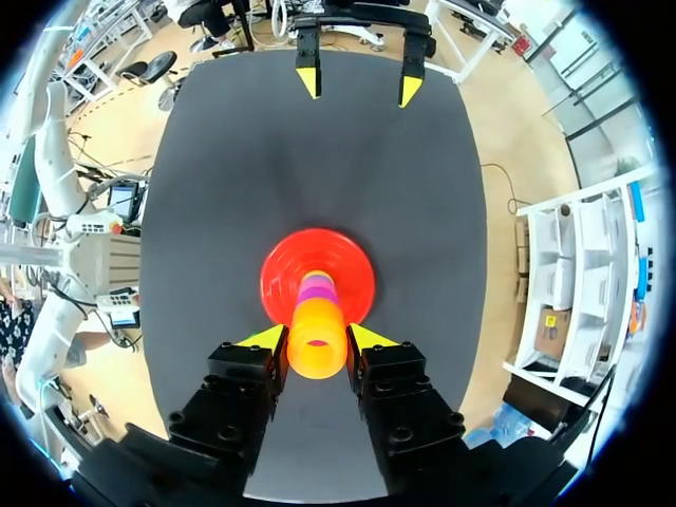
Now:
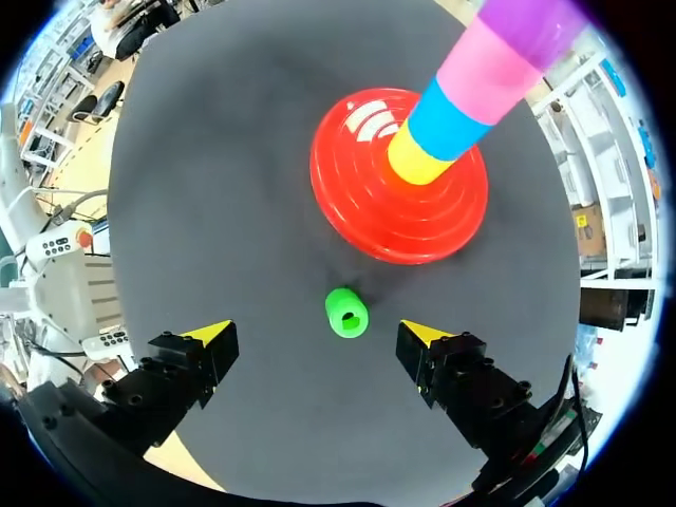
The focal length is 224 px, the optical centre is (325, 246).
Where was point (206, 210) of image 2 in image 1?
[207, 269]
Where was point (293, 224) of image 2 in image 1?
[248, 296]
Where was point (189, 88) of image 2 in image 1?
[212, 163]
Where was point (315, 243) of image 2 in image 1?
[256, 309]
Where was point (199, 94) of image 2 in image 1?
[217, 176]
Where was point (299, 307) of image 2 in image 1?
[240, 335]
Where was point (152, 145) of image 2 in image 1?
[181, 201]
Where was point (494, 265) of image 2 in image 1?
hidden
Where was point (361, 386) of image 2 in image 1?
hidden
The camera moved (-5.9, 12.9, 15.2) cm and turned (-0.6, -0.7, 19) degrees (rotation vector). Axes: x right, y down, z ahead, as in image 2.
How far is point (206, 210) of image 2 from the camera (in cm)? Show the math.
Match in image 1: (207, 269)
Lens distortion: too large to triangulate
Depth ≈ 18.6 cm
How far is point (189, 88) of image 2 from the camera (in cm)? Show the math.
Match in image 1: (212, 163)
Lens distortion: too large to triangulate
Depth ≈ 19.6 cm
